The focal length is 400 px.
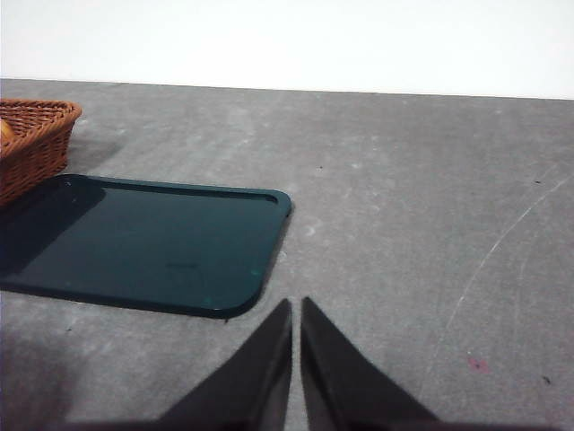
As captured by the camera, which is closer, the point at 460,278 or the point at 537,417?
the point at 537,417

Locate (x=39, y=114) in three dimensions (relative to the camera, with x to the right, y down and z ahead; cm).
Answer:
(-29.2, -11.5, 46.7)

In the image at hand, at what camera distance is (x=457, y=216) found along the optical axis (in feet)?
1.209

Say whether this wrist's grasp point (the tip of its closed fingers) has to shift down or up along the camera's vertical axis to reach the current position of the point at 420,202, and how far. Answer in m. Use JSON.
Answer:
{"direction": "up", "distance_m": 0.041}

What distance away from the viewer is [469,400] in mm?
221

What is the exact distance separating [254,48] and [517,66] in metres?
0.416

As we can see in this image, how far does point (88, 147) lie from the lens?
0.517 metres

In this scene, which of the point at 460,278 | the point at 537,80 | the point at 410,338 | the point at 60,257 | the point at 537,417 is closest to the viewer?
the point at 537,417

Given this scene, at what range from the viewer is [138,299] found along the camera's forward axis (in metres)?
0.283

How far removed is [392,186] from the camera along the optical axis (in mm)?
418

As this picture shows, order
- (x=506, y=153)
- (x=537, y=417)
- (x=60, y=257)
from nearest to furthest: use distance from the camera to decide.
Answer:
(x=537, y=417)
(x=60, y=257)
(x=506, y=153)

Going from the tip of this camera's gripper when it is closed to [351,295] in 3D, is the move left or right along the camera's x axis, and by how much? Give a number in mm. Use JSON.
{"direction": "right", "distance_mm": 40}

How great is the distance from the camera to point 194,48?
2.294 feet

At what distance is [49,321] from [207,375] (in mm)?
122

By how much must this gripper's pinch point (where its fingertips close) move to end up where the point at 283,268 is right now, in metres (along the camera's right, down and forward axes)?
(-0.009, 0.012, 0.192)

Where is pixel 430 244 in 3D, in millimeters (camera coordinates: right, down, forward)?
(113, 25, 336)

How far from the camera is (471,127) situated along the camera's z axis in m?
0.546

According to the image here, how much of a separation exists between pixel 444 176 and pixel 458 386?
257 millimetres

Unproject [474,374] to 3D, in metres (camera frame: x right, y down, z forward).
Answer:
(0.104, 0.092, 0.234)

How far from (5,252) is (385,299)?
0.308 meters

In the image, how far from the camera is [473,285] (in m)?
0.294

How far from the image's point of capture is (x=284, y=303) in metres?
0.118

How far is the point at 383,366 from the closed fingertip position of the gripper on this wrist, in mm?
141

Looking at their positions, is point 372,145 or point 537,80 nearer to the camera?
point 372,145

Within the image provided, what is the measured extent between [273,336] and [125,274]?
0.246 meters

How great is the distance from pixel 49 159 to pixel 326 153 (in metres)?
0.306

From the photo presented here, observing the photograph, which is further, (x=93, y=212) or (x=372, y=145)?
(x=372, y=145)
